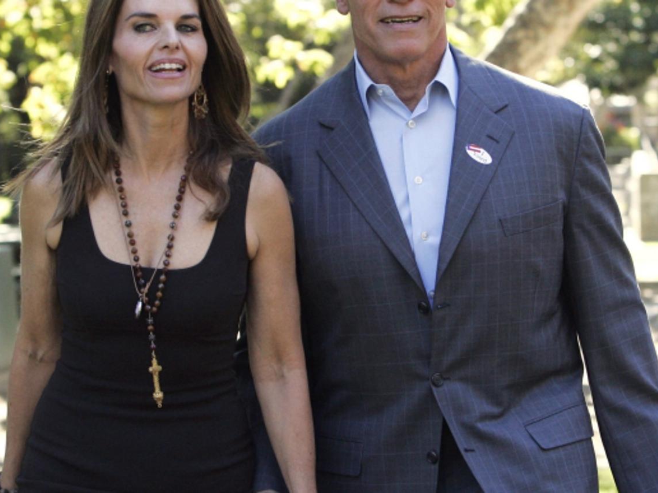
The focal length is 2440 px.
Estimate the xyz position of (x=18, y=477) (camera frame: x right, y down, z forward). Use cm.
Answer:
(-83, 61, 651)

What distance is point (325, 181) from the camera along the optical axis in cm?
682

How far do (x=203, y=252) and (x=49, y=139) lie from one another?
963 mm

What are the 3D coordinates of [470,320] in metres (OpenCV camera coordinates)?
(0.37, 0.20, 6.46)

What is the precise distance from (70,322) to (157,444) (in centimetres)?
46

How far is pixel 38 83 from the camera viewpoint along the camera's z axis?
27.2 m

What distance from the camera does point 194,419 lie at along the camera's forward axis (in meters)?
6.30

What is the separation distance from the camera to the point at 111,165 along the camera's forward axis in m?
6.79

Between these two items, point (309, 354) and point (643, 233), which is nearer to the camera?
point (309, 354)

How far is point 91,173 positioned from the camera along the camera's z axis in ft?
21.9

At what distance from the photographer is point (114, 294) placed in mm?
6331

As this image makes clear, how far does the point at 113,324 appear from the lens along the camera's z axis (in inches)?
249

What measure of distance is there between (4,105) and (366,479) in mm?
4326

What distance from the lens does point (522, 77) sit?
23.4 feet

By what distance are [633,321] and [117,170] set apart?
1.49 meters

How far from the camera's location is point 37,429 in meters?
6.46

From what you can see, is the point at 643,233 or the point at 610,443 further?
the point at 643,233

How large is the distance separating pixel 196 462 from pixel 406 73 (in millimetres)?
1296

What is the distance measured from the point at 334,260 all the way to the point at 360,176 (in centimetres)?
25

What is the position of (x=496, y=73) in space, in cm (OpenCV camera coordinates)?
(48, -50, 700)
